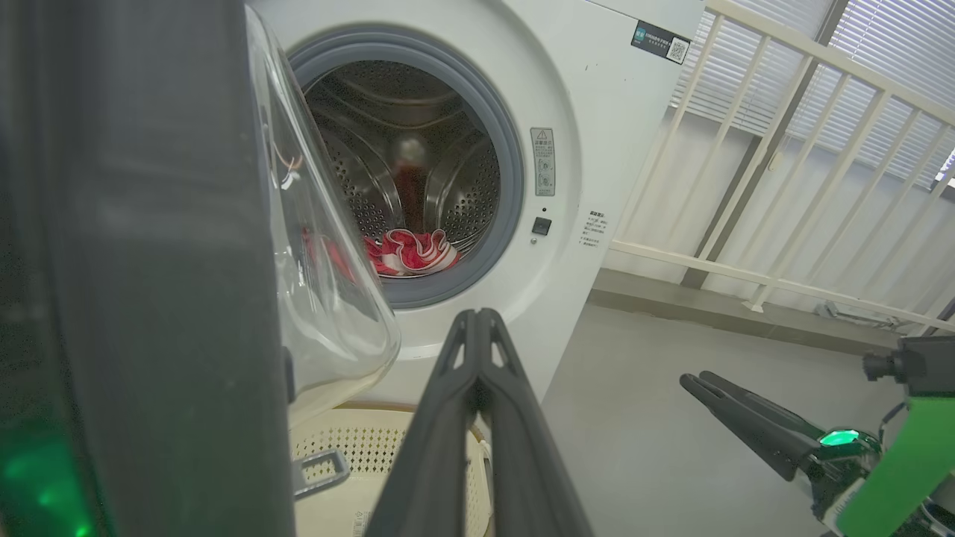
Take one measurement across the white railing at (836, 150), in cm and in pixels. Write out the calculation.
Physical span: about 74.2 cm
Opposite edges: (782, 289), (869, 69)
Span in the image = sqrt((869 - 782)^2 + (289 - 69)^2) = 237 px
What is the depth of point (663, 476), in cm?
70.8
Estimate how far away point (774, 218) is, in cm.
125.0
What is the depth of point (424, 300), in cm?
51.8
